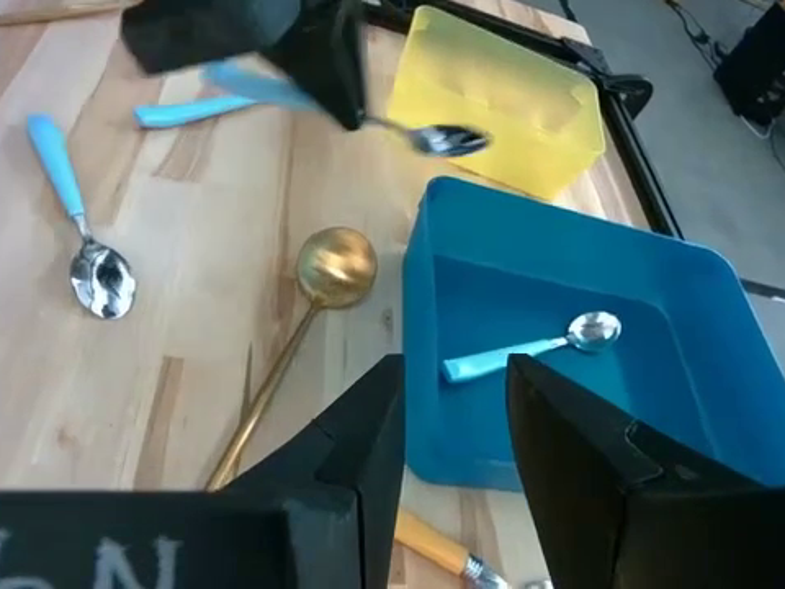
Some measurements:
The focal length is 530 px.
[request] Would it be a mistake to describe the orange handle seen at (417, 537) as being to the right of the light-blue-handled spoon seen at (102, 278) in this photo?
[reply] no
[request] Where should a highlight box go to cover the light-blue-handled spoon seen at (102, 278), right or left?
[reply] left
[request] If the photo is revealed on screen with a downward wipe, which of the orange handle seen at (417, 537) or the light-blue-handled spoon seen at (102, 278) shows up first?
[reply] the light-blue-handled spoon
